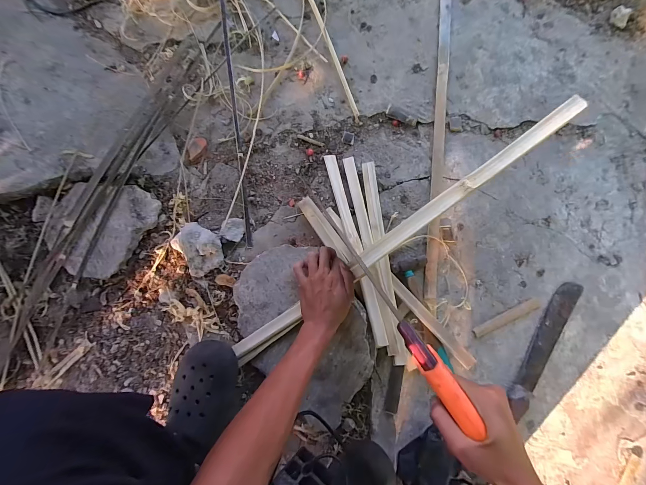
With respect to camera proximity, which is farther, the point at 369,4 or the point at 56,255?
the point at 369,4

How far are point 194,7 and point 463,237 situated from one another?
0.823 meters

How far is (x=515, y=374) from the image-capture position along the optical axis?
1.995 feet

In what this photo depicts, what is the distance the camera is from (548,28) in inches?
27.32

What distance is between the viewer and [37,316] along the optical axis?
62.3 centimetres

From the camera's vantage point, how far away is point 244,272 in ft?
1.936

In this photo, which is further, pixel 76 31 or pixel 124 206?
pixel 76 31

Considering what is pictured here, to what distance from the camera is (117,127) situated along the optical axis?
633mm

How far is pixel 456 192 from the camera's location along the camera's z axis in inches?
20.21

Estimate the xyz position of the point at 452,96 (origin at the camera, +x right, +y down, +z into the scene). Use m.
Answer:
(0.308, -0.346, 0.679)

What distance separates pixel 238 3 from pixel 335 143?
410mm

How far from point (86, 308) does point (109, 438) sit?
1.145 feet

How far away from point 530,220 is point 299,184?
53.7 cm

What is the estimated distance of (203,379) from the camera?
0.531m

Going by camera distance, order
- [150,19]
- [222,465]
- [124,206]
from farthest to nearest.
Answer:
[150,19], [124,206], [222,465]

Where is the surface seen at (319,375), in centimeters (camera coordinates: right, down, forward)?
(-0.7, 26.2, 56.2)

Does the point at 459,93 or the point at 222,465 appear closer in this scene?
the point at 222,465

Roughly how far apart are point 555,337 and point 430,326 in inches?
11.47

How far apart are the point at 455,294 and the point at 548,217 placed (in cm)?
29.0

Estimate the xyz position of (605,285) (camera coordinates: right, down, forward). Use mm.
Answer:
(637, 98, 644)

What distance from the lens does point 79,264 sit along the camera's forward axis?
612 millimetres

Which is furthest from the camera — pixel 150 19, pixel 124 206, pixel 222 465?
pixel 150 19

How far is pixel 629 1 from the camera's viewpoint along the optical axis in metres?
0.687
